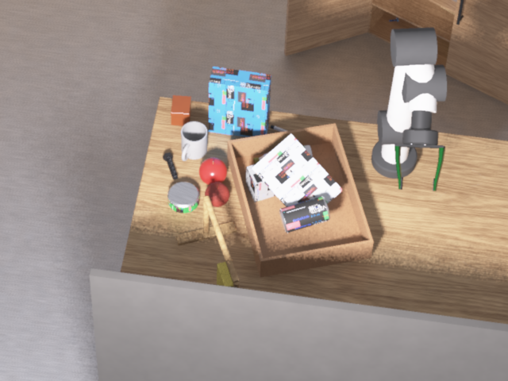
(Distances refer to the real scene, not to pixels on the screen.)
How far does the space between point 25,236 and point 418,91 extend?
5.702ft

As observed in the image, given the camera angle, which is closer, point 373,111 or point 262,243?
point 262,243

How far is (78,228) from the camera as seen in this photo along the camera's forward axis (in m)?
5.712

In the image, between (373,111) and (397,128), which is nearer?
(397,128)

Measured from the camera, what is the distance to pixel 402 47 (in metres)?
4.365

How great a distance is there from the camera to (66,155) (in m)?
5.887

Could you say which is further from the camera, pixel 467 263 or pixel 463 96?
pixel 463 96

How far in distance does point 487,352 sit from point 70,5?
264.0 cm

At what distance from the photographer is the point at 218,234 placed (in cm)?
447.4

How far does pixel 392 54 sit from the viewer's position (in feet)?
14.536

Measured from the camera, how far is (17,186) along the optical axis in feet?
19.051

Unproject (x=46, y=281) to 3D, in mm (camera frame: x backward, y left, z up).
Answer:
(-5590, 655, -287)

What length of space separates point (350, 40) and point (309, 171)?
5.334 feet

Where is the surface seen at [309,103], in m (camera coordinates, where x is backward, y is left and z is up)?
(-6.046, -0.191, 0.296)

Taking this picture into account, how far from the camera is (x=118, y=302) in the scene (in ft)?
13.853

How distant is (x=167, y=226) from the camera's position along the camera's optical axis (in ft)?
15.403

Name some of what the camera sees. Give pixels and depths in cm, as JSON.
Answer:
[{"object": "book", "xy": [295, 174], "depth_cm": 467.8}]

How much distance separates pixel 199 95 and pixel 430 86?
5.671 feet
